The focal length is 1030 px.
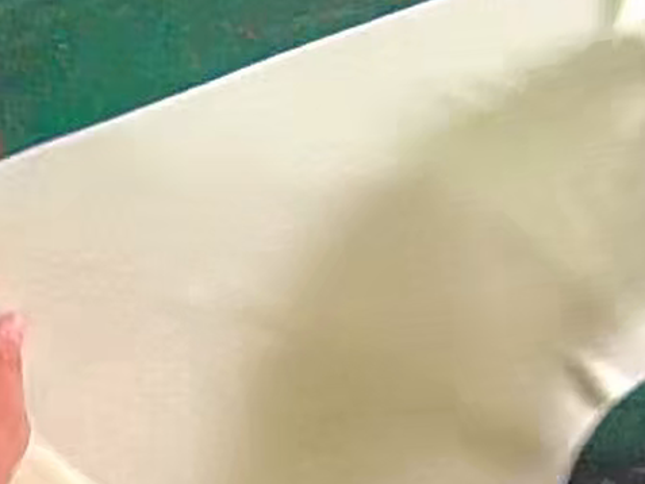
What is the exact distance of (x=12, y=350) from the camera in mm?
514

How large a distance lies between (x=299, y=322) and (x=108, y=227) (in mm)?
110

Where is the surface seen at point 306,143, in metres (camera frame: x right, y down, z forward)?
(-0.008, -0.049, 0.534)

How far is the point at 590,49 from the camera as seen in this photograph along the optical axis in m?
0.53

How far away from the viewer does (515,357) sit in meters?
0.51

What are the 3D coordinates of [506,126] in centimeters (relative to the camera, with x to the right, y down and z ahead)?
(9.4, -5.8, 52.6)

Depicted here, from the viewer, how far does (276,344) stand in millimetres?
527

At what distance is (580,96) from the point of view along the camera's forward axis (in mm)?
530

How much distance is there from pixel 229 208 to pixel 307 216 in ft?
0.14

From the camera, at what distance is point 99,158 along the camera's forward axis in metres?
0.54

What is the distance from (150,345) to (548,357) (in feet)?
0.67

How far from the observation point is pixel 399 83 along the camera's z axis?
0.53 metres

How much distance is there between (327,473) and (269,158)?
16.4 cm

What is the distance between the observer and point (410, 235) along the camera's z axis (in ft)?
1.71

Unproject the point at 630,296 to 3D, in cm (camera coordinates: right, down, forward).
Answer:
(15.5, 2.8, 51.1)

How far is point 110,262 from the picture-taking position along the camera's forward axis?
21.05 inches

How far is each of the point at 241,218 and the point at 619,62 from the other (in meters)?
0.21

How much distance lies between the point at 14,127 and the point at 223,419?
0.632 ft
